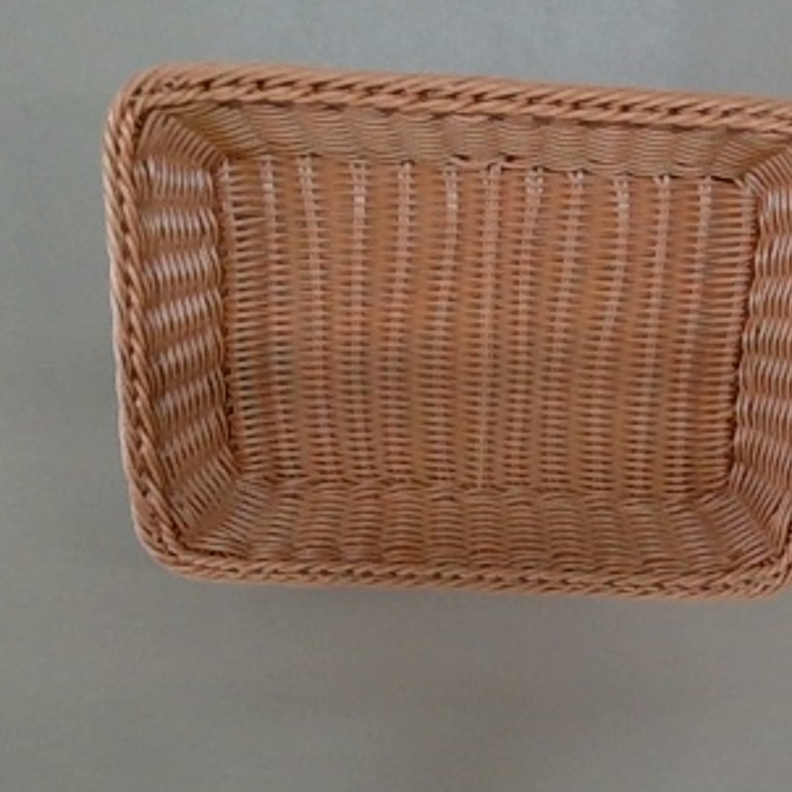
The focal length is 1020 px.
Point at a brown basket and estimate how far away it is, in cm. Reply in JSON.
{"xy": [457, 331], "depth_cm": 53.4}
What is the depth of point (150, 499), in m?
0.492
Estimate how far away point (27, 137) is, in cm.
50.3
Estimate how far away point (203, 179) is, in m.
0.500
